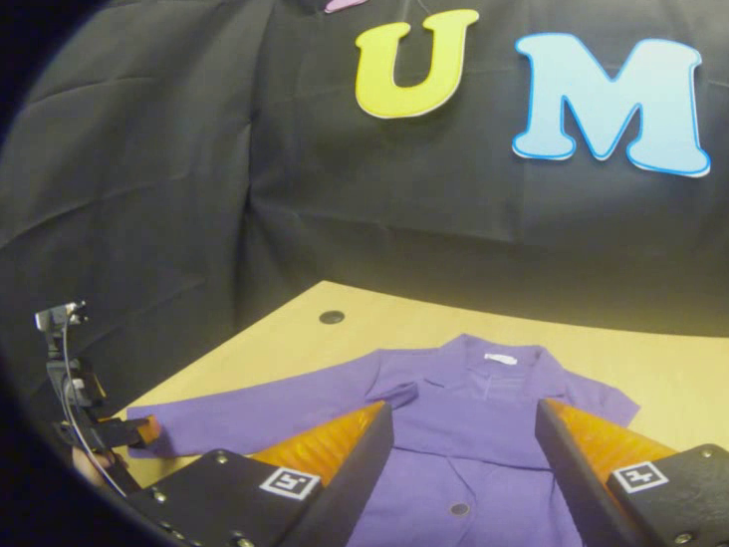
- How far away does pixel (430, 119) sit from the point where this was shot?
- 55.6 cm
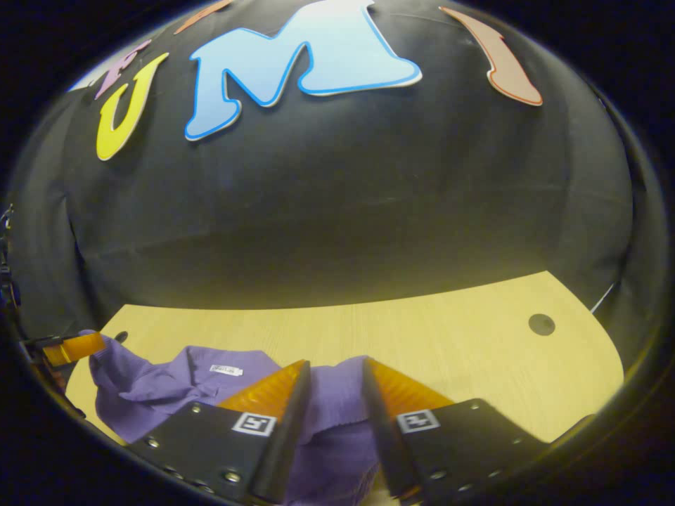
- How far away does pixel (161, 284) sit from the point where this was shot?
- 39.6 cm
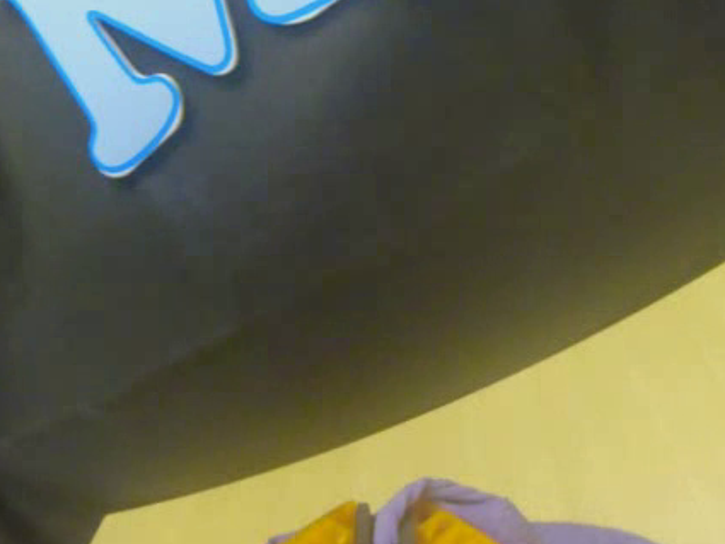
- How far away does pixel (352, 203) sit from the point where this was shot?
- 38.9 cm
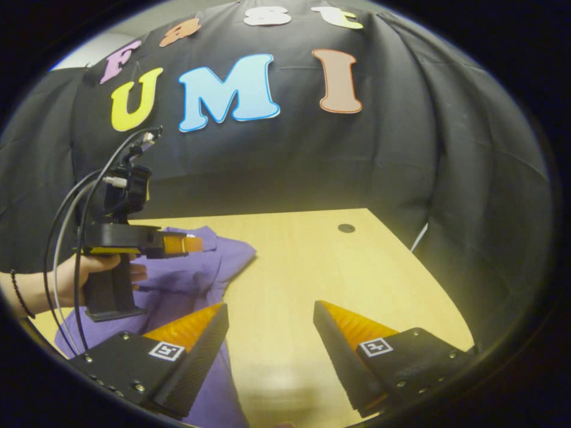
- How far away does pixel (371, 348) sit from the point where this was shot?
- 6.4 cm
